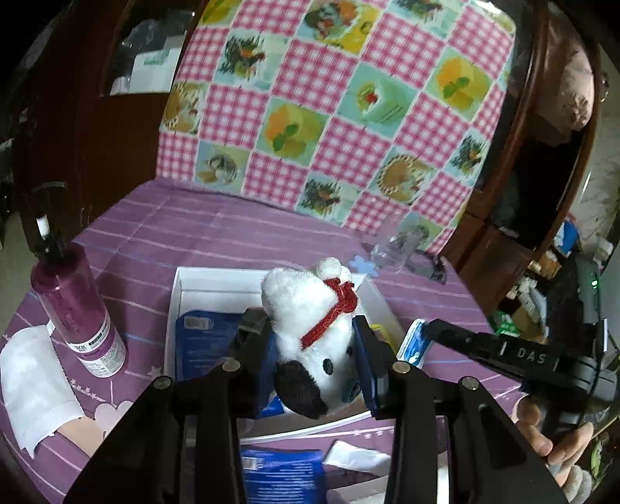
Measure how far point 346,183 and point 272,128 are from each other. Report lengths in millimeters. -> 191
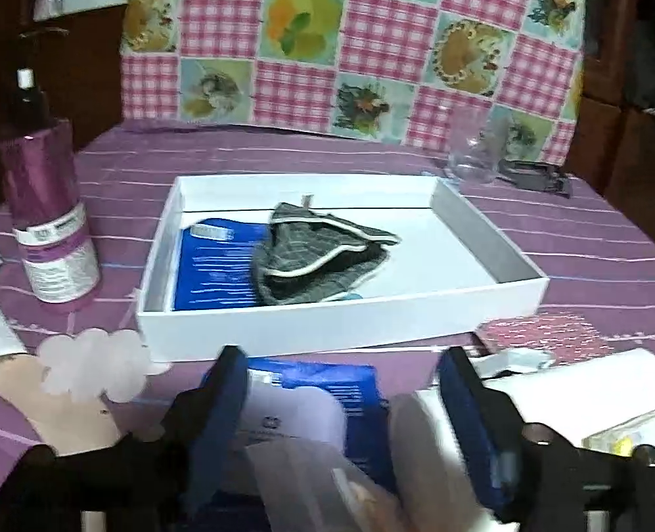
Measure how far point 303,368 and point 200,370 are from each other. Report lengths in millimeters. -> 61
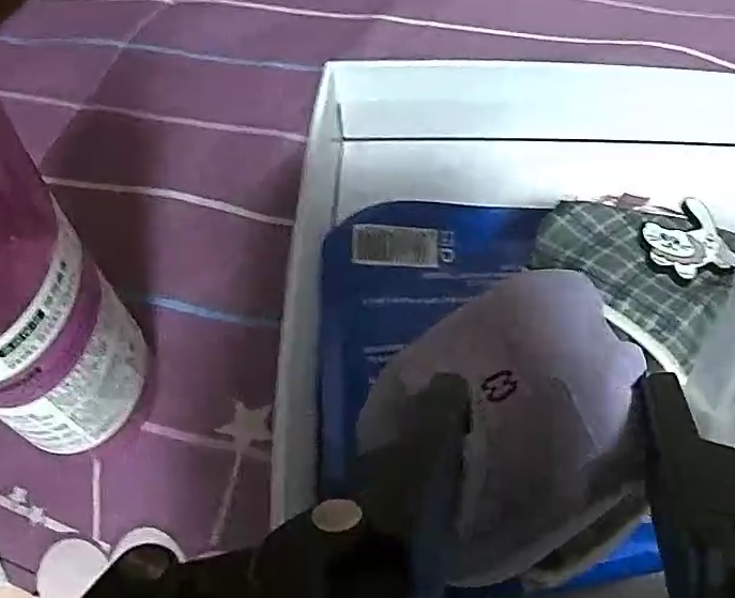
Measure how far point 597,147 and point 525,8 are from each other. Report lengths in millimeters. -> 106
